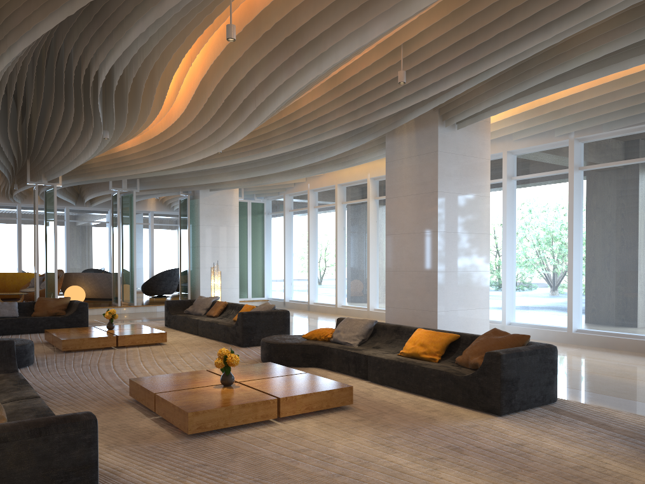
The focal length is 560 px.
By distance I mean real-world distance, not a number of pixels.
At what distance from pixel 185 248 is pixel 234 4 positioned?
11.8m

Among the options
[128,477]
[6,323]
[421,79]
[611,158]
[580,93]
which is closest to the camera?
[128,477]

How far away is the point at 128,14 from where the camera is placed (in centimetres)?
550

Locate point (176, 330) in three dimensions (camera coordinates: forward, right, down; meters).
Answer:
(11.53, -2.97, 1.81)

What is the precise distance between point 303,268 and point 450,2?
38.6 ft

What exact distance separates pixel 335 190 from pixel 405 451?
11.7 m

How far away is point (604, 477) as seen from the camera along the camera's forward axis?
136 inches

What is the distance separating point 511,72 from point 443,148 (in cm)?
201

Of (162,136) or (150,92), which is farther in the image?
(162,136)

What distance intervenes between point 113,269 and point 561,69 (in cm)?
1360

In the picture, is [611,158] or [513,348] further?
[611,158]

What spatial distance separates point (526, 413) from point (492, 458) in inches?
52.0

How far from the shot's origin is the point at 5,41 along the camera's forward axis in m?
6.09

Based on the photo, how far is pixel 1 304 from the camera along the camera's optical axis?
11.3 metres

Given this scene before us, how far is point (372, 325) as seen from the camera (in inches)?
289

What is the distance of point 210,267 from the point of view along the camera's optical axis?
16828 mm

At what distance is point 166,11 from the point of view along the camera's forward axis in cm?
491

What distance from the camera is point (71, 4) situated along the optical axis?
5006 mm

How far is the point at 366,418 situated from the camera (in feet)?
16.0

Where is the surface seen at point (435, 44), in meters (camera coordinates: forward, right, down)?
(6.48, 1.28, -2.22)

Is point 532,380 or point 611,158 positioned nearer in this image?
point 532,380

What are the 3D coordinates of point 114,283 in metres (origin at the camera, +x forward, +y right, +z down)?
(16.24, -5.92, 1.21)

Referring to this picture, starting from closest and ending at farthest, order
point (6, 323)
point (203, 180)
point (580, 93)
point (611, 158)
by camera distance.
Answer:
point (580, 93) < point (611, 158) < point (6, 323) < point (203, 180)
